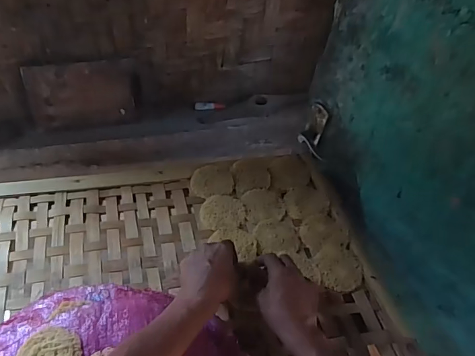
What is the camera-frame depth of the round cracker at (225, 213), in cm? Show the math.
Opposite edges: (198, 213), (246, 213)
Real size across the view ≈ 8.3 cm
Apparent size = 246 - 198 = 48 px
Focal length ≈ 400 px
Distance from the camera = focal length · real size / apparent size = 400 · 8.3 / 48 = 69.2 cm
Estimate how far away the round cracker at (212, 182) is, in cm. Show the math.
Opposite edges: (189, 182), (234, 182)
Real size across the view ≈ 8.5 cm
Apparent size = 234 - 189 = 45 px
Distance from the camera = focal length · real size / apparent size = 400 · 8.5 / 45 = 75.6 cm
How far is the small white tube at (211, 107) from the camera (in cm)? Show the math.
Opposite edges: (194, 107), (225, 107)
Real size across the view ≈ 8.5 cm
Apparent size = 225 - 194 = 31 px
Distance from the camera = focal length · real size / apparent size = 400 · 8.5 / 31 = 109.7 cm
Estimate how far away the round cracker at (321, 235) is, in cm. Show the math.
Opposite edges: (301, 240), (347, 229)
Real size across the view ≈ 8.0 cm
Apparent size = √((347 - 301)² + (240 - 229)²) = 47 px
Distance from the camera = focal length · real size / apparent size = 400 · 8.0 / 47 = 68.1 cm
